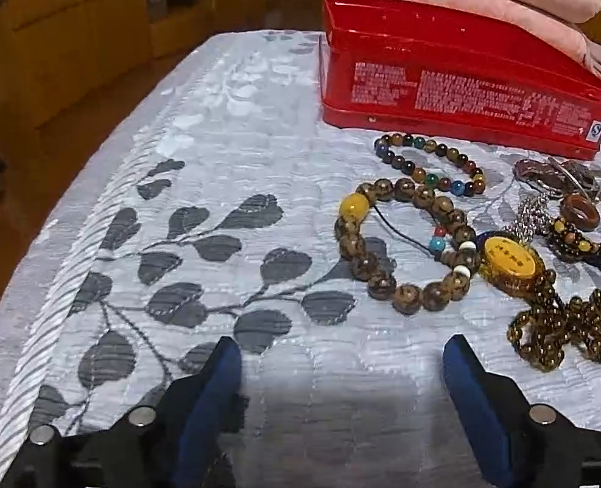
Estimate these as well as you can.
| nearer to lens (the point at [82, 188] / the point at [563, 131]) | the point at [82, 188] |
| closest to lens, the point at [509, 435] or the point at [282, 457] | the point at [509, 435] |
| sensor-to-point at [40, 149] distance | 1.168 meters |
